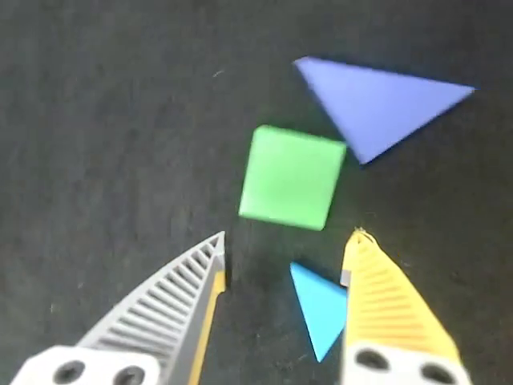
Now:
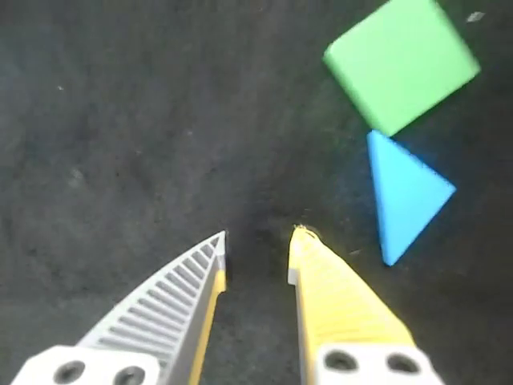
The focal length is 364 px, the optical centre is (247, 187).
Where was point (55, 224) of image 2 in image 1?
out of view
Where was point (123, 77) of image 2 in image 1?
[97, 303]
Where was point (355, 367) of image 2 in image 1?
on the gripper
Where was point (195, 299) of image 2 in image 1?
on the gripper
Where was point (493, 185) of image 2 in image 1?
hidden
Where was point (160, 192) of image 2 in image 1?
hidden
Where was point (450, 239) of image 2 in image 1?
hidden
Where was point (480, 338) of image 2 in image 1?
out of view
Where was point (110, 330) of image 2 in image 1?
on the gripper
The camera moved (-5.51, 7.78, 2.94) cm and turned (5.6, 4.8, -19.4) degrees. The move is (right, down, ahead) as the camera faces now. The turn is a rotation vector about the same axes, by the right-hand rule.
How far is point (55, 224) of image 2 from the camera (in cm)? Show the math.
Same point in image 1: out of view, so can't triangulate
Depth ≈ 13.6 cm
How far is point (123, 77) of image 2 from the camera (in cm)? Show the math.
Same point in image 1: (97, 303)
Lens distortion: small
With the camera's turn undone = (97, 303) rotated by (-5.6, -4.8, 19.4) degrees = (16, 282)
Disparity in y = 282 - 77 = 205 px
Pixels from centre = 282 - 187 = 95 px
Depth = (focal length × move down - pixels from centre × move ahead) / disparity = (364 × 7.78 - 95 × 2.94) / 205 = (2831.92 - 279.3) / 205 = 2552.62 / 205 = 12.5 cm
